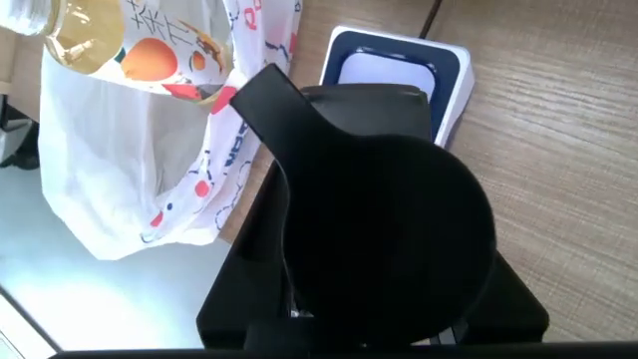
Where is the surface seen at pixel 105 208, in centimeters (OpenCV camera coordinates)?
(-21.7, 3.2, 33.1)

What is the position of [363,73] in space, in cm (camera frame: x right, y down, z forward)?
(3.1, -6.9, 21.4)

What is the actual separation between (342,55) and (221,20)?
18.8 cm

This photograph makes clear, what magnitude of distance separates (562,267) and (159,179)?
1.276 ft

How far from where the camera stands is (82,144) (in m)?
0.32

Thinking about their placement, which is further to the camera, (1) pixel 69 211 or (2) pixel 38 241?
(2) pixel 38 241

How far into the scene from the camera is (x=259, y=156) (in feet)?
1.04

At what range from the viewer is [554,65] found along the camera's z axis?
21.8 cm

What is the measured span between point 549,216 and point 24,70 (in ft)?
2.33

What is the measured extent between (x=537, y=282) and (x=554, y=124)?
108 mm

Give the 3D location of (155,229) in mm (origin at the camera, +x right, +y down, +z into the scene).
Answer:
(-140, 45, 279)

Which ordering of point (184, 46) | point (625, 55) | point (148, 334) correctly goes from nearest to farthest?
1. point (625, 55)
2. point (184, 46)
3. point (148, 334)

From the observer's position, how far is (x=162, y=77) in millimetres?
278

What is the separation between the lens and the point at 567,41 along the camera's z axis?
0.22m

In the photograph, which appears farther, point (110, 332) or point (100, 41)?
point (110, 332)

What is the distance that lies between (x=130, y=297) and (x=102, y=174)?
1.58 meters

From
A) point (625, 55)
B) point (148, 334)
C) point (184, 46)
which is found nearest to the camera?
point (625, 55)

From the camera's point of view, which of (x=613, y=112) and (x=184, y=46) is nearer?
(x=613, y=112)

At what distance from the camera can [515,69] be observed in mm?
228

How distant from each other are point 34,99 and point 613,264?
0.71 metres

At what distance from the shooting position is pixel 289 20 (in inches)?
11.38

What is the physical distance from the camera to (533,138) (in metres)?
0.22

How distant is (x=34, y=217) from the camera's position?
6.200 feet
